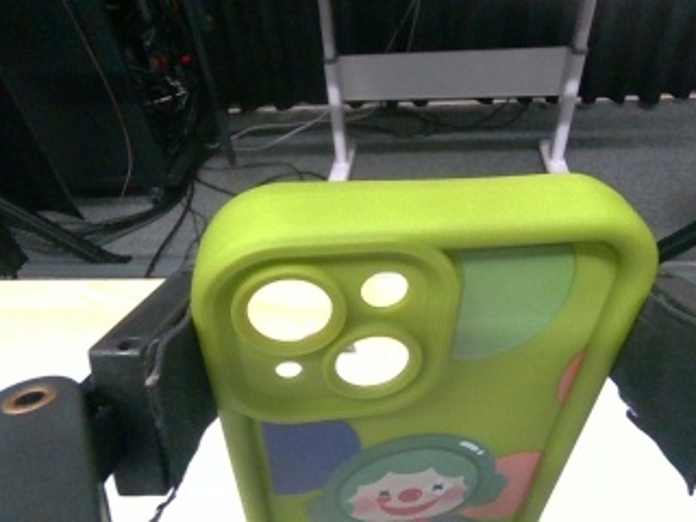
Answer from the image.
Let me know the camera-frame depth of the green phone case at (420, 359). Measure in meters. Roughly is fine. Approximately 0.08 m.
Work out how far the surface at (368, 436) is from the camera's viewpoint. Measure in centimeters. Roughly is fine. I'd say 9 cm.
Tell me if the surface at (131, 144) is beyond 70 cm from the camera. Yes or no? yes
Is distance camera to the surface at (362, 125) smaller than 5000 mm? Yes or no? yes
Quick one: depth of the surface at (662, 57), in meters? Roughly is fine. About 1.77 m from the camera.
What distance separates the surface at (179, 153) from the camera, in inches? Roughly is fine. Roughly 66 in.
